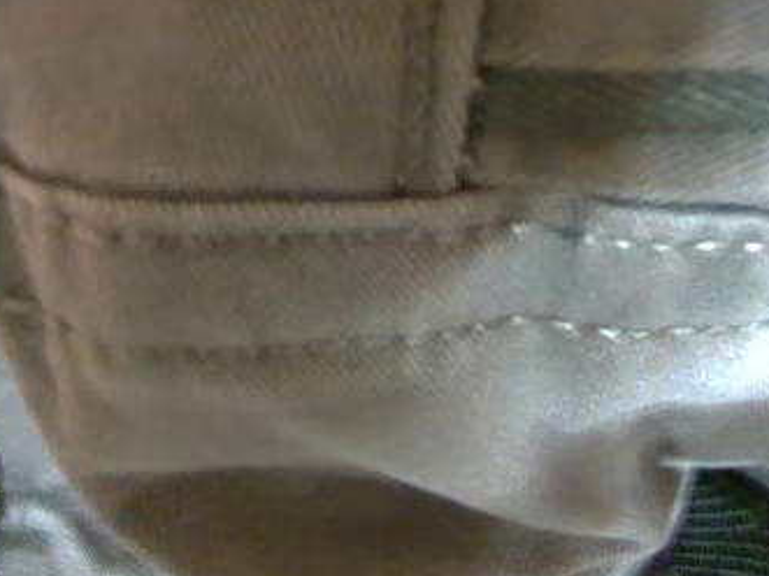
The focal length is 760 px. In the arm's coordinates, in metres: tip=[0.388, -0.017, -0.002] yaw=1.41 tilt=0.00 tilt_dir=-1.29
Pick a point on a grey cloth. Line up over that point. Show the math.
Grey cloth: at (351, 361)
Where the gripper would land: (335, 489)
Offset right in the picture ≈ 0.001 m
Offset up in the picture ≈ 0.029 m
Picture right, in the arm's axes = (cos(yaw), sin(yaw)) = (cos(1.41), sin(1.41)) = (0.160, 0.987)
Picture up, in the arm's axes = (-sin(yaw), cos(yaw)) = (-0.987, 0.160)
Move = offset right * picture right + offset up * picture up = 0.001 * (0.160, 0.987) + 0.029 * (-0.987, 0.160) = (-0.028, 0.006) m
New position = tip + move = (0.388, -0.017) + (-0.028, 0.006) = (0.360, -0.011) m
Distance to move = sqrt((-0.028)^2 + 0.006^2) = 0.029 m
Lined up already (within 0.02 m)? 0.029 >= 0.02, so no
